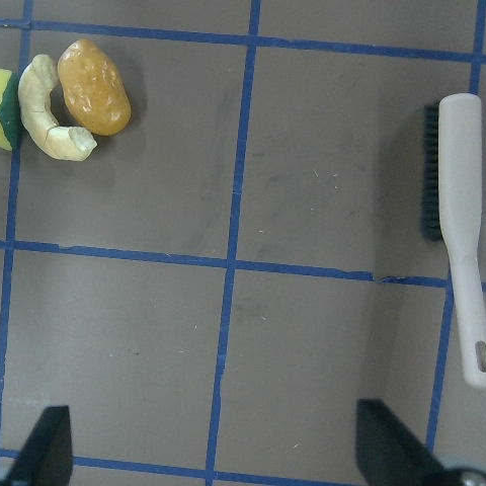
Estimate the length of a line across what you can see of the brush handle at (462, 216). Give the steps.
True span: about 26.9 cm
Edge pixels: (457, 94), (471, 384)
Span in the image = sqrt((471 - 457)^2 + (384 - 94)^2) = 290 px
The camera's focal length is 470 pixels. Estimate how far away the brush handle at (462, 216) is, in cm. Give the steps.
Distance from the camera = focal length * true span / span in the image = 470 * 26.9 / 290 = 43.6 cm
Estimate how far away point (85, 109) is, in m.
0.464
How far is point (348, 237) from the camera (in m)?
0.503
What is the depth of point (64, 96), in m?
0.472
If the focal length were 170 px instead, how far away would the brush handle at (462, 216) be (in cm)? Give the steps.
Distance from the camera = focal length * true span / span in the image = 170 * 26.9 / 290 = 15.8 cm
